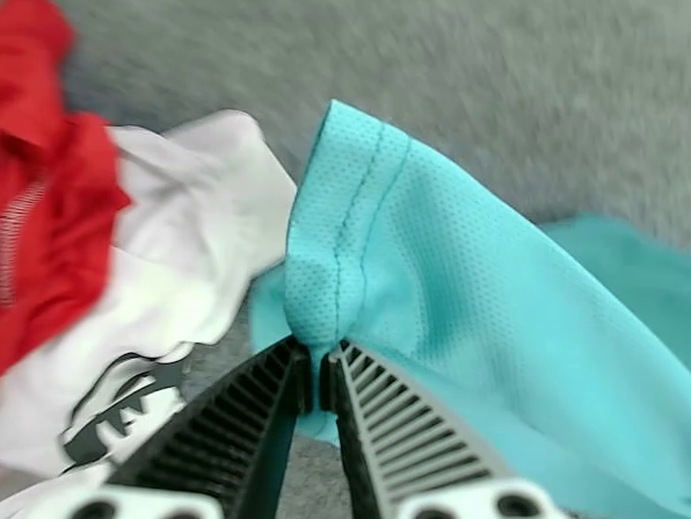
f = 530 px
Seen from the camera, of point (438, 23) and the red shirt at (35, 195) the further one is point (438, 23).
From where the picture was taken, the white shirt at (177, 279) is about twenty-nine centimetres away.
Point (129, 516) lies at roughly seven centimetres from the camera.
Between point (75, 402) and point (442, 105), the one more in the foreground is point (75, 402).
The segment joining the white shirt at (177, 279) and the red shirt at (35, 195) has a length of eight centimetres.
